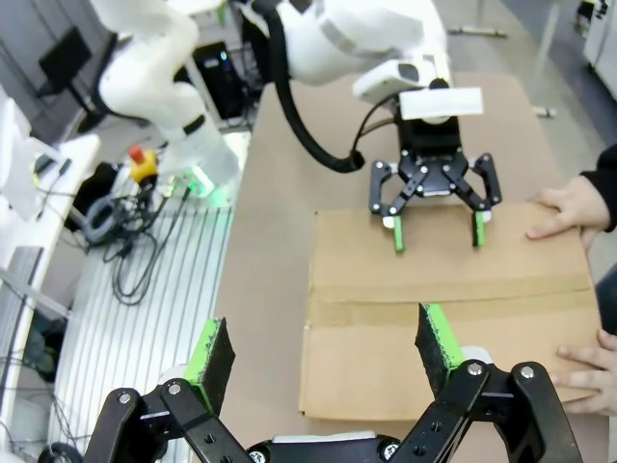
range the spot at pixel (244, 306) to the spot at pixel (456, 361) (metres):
0.443
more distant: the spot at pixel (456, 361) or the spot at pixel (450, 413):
spot at pixel (456, 361)
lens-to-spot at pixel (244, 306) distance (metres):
0.511
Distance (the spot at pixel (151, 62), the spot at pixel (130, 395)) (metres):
0.609
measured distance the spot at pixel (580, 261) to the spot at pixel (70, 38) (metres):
3.732
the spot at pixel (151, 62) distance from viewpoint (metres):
0.524
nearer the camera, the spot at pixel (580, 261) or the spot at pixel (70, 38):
spot at pixel (580, 261)
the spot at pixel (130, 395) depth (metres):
0.090
